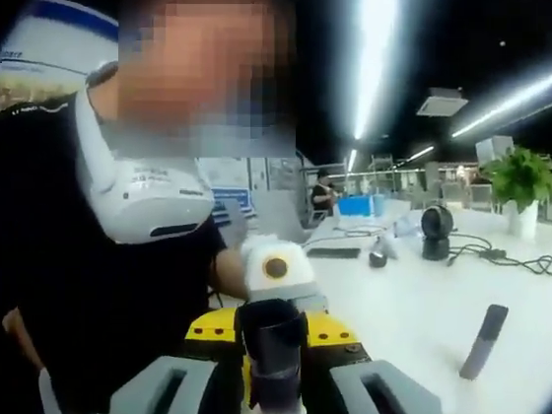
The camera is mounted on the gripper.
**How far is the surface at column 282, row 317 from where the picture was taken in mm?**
94 millimeters

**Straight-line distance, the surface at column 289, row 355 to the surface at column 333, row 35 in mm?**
2785 millimeters

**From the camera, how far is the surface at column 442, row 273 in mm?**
338 millimeters

